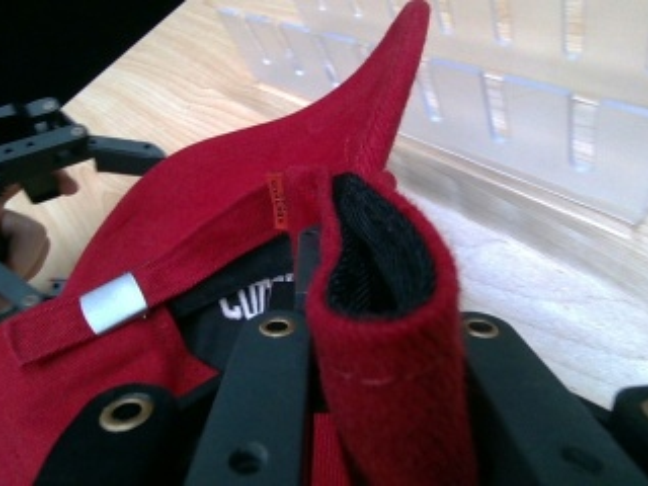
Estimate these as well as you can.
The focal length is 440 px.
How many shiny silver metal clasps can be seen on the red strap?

There is one shiny silver clasp on the strap.

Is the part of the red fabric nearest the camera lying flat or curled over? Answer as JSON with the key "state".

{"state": "curled over"}

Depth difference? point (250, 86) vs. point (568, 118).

approximately 19.5 centimetres

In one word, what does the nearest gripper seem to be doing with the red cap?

Grasping

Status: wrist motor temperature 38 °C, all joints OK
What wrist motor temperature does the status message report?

The wrist motor temperature is reported as 38 °C.

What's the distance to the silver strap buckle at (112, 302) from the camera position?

approximately 17.8 centimetres

